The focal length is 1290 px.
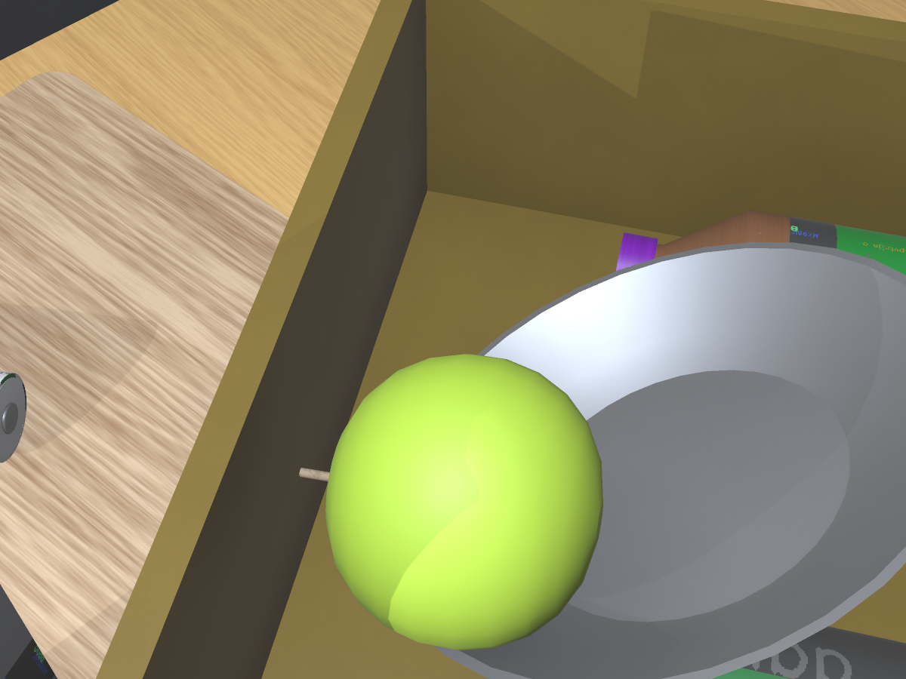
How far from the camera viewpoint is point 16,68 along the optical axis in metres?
0.606

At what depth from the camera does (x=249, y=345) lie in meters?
0.362

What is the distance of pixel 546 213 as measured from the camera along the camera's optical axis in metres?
0.550

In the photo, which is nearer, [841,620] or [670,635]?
[670,635]

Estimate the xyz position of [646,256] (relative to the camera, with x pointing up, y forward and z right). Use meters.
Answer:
(0.031, 0.476, 0.071)

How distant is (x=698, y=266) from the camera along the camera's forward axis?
0.419m

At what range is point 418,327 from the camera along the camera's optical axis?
0.513 metres

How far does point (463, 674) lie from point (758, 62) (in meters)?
0.238

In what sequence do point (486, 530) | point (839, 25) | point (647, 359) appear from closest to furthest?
point (486, 530) → point (647, 359) → point (839, 25)

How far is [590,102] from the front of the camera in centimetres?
49.7

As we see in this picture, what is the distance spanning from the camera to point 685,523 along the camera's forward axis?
0.361 meters

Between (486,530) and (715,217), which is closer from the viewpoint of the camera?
(486,530)

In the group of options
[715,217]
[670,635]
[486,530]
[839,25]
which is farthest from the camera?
[715,217]

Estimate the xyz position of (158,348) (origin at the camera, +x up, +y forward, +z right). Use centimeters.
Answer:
(-0.4, 50.9, -11.6)

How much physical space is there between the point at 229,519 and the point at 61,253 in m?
0.230

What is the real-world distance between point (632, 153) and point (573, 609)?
0.220m

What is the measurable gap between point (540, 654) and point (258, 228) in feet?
0.895

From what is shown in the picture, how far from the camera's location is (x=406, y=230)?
528 millimetres

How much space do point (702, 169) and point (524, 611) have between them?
0.257 meters

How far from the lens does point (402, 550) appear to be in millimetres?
298

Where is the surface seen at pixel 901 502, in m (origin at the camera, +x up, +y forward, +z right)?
(-0.040, 0.320, 0.111)

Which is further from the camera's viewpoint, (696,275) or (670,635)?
(696,275)

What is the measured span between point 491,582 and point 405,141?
0.765ft
